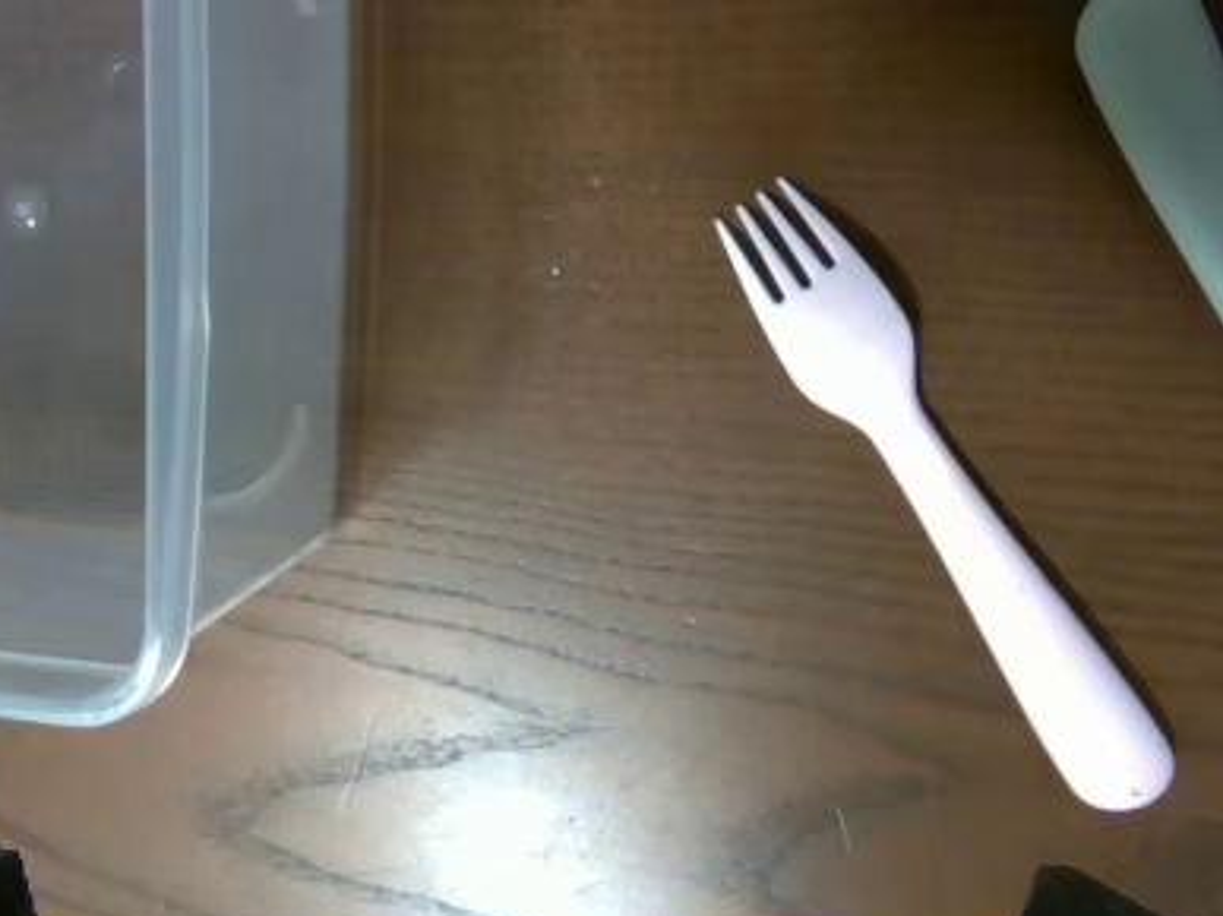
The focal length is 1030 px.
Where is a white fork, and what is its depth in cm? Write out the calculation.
Pixel: (829, 317)
Endpoints: (757, 209), (1151, 800)
Size in pixels = √((1151 - 757)² + (800 - 209)²) = 710 px
Physical size ≈ 15.6 cm
Depth = focal length × physical size / size in pixels = 1030 × 15.6 / 710 = 22.6 cm
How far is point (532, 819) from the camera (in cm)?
26.5
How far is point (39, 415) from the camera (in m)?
0.27
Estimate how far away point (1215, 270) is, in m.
0.20
